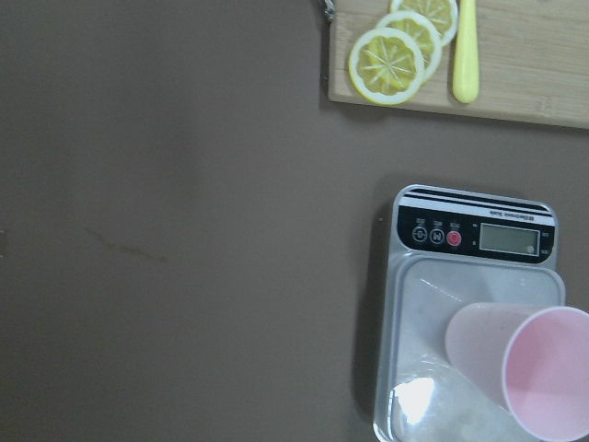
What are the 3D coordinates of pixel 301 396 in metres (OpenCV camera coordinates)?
(0.005, 0.138, 0.341)

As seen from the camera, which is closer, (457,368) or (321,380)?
(457,368)

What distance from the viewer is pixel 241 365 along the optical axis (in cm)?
33.3

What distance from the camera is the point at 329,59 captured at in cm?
33.9

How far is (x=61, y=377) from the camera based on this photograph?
0.310 meters

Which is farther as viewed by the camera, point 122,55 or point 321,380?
point 321,380

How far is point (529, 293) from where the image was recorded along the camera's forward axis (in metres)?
0.338

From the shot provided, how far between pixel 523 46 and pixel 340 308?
26.8 centimetres

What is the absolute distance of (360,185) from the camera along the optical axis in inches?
13.81

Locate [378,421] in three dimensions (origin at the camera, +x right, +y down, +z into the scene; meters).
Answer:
(0.063, 0.149, 0.322)

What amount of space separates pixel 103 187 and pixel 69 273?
67 millimetres

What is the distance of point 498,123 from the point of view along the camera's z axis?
374 mm

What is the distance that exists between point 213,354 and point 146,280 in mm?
77

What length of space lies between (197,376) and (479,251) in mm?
244

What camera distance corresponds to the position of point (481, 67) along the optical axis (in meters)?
0.353

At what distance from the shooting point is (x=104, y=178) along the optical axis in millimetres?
315

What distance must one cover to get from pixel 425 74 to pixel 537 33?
117 millimetres

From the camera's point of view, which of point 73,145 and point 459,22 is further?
point 459,22

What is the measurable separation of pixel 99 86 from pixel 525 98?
341 millimetres

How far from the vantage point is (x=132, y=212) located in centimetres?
31.9

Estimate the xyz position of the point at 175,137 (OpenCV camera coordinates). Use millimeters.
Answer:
(-91, -65, 324)
